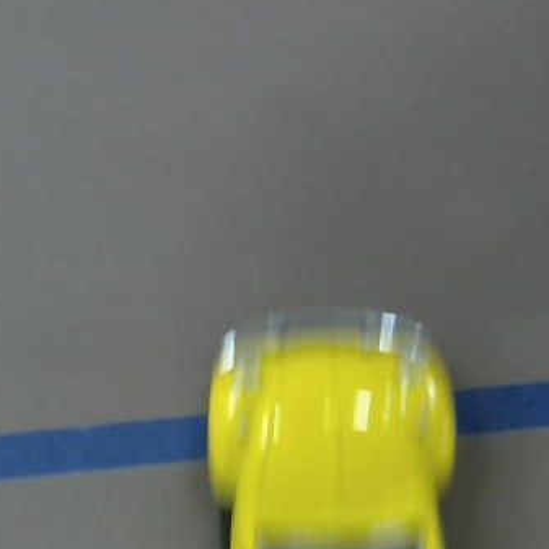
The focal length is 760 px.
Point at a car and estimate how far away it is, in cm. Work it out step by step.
Pixel: (331, 403)
Endpoints: (219, 503), (437, 503)
Size in pixels = 437 - 219 = 218 px
True size ≈ 4.2 cm
Distance from the camera = focal length · true size / size in pixels = 760 · 4.2 / 218 = 14.6 cm
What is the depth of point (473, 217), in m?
0.166
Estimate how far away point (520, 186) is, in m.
0.166
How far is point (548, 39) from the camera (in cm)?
16.4
